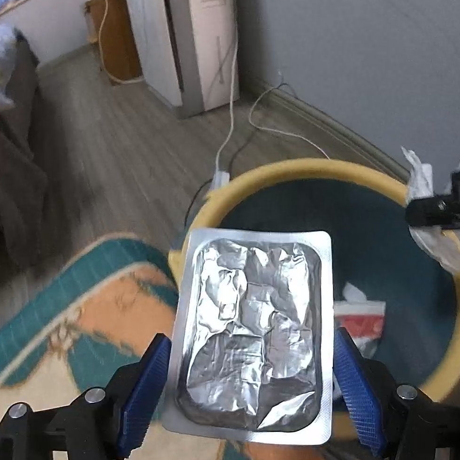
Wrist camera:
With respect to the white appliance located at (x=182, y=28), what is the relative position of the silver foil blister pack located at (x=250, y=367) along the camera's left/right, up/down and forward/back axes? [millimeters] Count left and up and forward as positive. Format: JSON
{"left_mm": -193, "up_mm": -692, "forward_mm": -484}
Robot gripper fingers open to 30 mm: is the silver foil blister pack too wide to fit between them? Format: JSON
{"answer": true}
